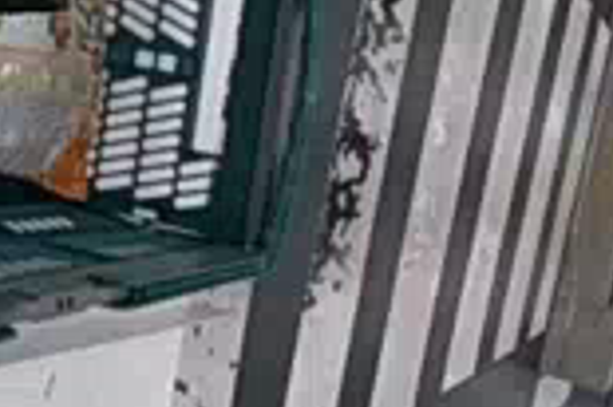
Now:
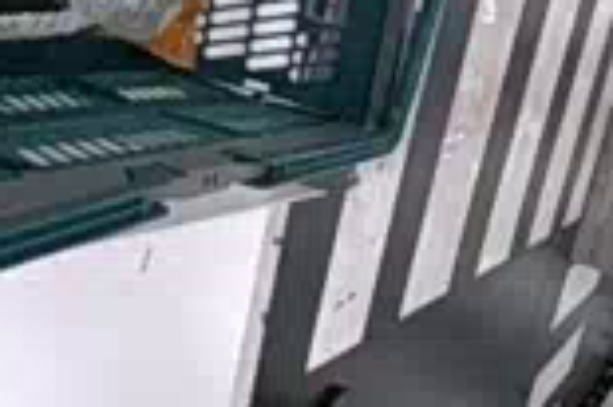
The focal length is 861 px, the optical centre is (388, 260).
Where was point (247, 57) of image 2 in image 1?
[134, 187]
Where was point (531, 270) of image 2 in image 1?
[500, 384]
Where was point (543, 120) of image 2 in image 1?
[501, 235]
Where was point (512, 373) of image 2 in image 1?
out of view
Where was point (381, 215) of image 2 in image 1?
[340, 334]
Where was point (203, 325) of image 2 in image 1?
out of view
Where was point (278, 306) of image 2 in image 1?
out of view
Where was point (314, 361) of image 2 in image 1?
out of view
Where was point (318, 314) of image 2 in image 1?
out of view
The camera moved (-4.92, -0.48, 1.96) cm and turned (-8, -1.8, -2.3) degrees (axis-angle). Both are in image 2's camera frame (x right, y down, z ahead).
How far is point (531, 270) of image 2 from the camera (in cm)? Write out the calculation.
Same point in image 1: (500, 384)
Lens distortion: small
With the camera's turn undone = (500, 384) rotated by (8, 1.8, 2.3) degrees = (524, 268)
Parallax in x = 524 − 531 = -7 px, too small to triangulate
Depth by eye ≈ 549.9 cm
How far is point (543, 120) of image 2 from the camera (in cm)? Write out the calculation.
Same point in image 1: (501, 235)
Lens distortion: small
With the camera's turn undone = (501, 235) rotated by (8, 1.8, 2.3) degrees = (534, 118)
Parallax in x = 534 − 543 = -9 px, too small to triangulate
Depth by eye ≈ 449.5 cm
